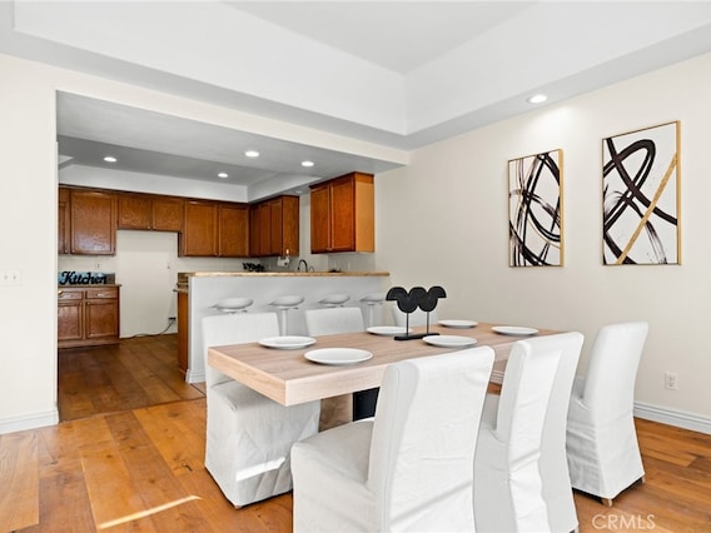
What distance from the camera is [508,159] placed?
400cm

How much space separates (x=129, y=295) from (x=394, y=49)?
18.2 ft

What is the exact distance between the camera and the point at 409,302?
7.29 ft

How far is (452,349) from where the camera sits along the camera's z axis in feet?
6.83

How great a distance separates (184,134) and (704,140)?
4.08 metres

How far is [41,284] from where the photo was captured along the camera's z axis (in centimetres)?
303

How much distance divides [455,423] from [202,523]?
47.8 inches

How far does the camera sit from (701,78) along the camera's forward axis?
2.82 m

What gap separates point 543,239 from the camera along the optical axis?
371 cm

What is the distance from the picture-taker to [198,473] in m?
2.27

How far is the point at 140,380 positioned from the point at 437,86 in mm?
3940

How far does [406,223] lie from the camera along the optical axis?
16.9ft

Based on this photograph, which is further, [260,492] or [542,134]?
[542,134]

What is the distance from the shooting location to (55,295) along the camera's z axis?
310 cm

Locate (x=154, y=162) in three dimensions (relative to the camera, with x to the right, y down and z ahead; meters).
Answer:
(-2.79, -1.46, 6.16)

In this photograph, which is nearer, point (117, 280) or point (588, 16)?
point (588, 16)

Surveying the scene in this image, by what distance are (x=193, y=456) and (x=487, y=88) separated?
137 inches

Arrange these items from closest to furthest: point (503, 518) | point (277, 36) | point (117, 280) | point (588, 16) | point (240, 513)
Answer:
1. point (503, 518)
2. point (240, 513)
3. point (588, 16)
4. point (277, 36)
5. point (117, 280)

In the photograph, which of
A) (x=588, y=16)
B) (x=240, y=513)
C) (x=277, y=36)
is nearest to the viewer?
(x=240, y=513)

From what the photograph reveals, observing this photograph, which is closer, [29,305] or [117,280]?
[29,305]

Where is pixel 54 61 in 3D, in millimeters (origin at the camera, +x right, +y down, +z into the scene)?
(-2023, -1378, 2994)

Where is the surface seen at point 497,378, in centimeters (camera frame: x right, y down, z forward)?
(124, 98, 377)

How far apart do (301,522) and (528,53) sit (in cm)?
345
